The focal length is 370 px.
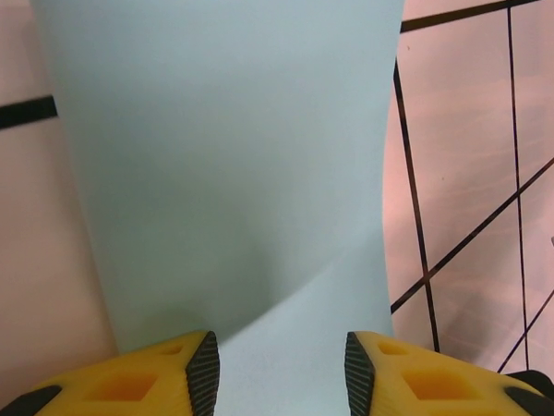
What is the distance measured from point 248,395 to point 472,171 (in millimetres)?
142

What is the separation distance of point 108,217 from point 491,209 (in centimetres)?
18.7

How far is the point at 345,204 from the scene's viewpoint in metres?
0.122

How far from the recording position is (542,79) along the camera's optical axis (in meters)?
0.217

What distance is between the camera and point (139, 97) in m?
0.079

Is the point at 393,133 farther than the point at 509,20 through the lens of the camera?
No

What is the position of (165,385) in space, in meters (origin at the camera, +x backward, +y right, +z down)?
(-0.064, -0.020, 0.031)

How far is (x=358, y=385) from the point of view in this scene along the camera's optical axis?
0.263 ft

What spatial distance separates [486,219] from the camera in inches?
7.41

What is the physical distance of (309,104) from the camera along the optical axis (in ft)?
0.355

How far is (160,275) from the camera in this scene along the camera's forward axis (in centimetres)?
8.5

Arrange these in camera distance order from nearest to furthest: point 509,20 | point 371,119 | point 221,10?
point 221,10
point 371,119
point 509,20

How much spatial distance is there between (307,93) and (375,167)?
0.039 metres

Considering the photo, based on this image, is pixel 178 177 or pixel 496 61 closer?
pixel 178 177

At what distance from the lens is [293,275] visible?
11.0 cm

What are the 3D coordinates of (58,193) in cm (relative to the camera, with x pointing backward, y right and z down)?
(-7.1, -4.3, -0.3)

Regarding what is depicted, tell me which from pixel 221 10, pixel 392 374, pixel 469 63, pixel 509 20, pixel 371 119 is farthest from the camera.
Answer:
pixel 509 20

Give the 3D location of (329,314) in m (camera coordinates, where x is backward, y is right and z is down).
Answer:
(-0.122, 0.017, 0.036)

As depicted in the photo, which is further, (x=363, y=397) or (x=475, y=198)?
(x=475, y=198)

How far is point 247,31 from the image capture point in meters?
0.093

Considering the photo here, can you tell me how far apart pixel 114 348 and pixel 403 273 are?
110 mm

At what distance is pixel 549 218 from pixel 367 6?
0.711 feet

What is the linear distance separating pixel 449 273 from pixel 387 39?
107mm
